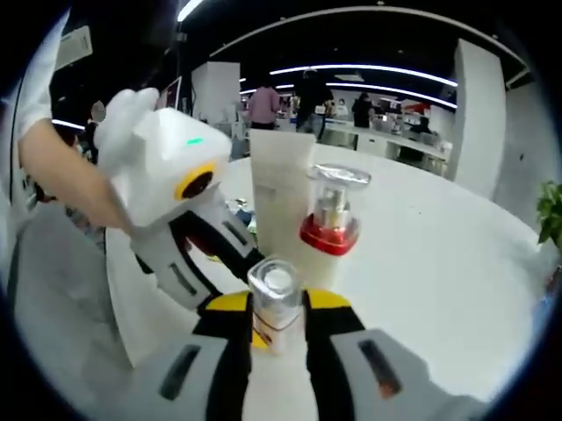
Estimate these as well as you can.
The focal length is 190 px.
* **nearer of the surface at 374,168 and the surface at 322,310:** the surface at 322,310
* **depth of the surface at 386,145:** 182.9 cm
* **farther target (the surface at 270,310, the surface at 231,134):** the surface at 231,134
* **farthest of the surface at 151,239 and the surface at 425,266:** the surface at 425,266
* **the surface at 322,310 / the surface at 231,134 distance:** 396.4 cm
